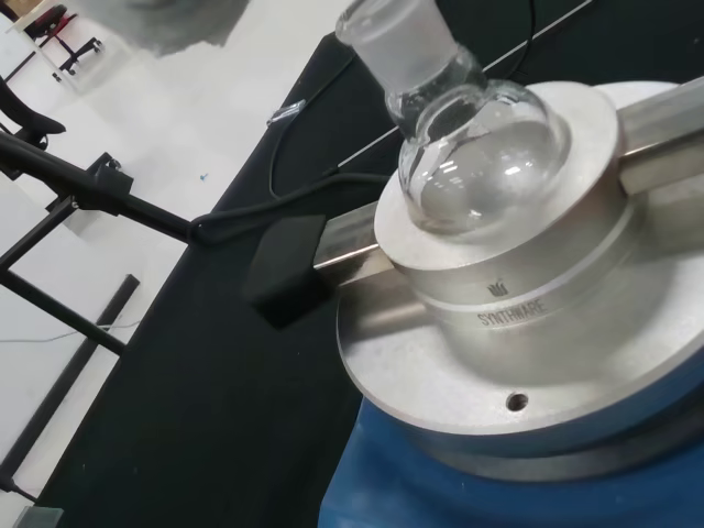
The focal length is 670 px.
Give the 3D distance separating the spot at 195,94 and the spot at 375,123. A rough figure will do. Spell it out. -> Three thousand three hundred twenty-nine millimetres.
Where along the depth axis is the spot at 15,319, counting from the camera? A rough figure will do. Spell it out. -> Two thousand one hundred sixty millimetres.
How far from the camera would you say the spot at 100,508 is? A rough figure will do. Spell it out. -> Four hundred three millimetres.
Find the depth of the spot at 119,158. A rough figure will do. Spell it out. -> Three thousand six hundred twenty-one millimetres.
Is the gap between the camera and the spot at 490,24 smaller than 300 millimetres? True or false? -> False.
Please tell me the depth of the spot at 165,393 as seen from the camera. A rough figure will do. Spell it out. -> Four hundred forty-nine millimetres.
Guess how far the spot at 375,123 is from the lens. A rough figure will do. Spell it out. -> Five hundred forty-six millimetres.
